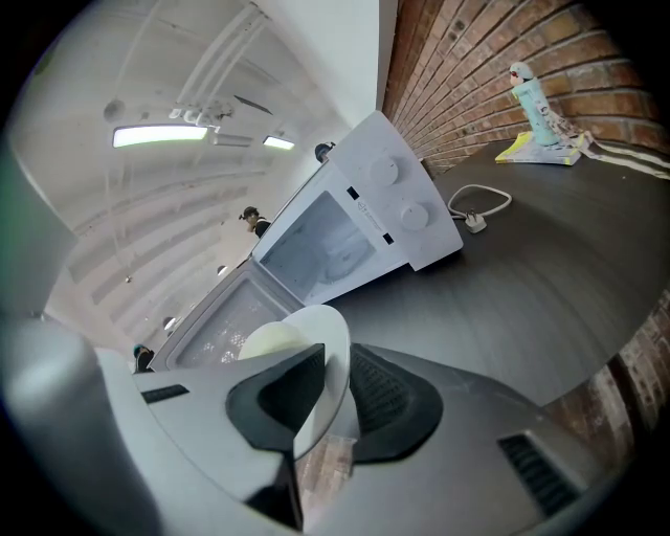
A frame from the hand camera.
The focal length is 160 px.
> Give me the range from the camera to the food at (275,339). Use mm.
130 millimeters
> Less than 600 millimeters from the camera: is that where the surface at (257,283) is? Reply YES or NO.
YES
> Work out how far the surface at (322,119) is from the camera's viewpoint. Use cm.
333.5 centimeters
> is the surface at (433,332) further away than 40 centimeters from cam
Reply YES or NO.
NO
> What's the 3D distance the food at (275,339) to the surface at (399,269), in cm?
28.3 centimeters
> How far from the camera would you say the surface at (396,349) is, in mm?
201 millimeters
